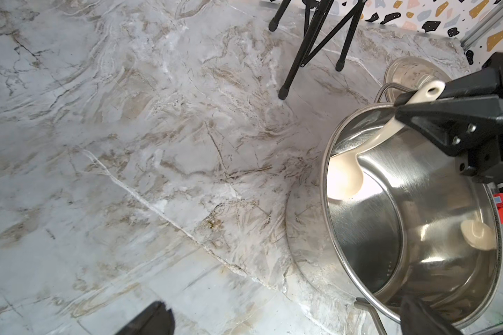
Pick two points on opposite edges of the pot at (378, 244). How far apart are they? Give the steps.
True span ~ 24.7 cm
Edge pixels: (316, 162), (484, 309)
Apparent span = sqrt((484 - 316)**2 + (309 - 162)**2) = 223 px
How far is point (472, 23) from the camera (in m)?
0.73
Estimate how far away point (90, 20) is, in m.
0.41
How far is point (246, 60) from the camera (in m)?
0.48
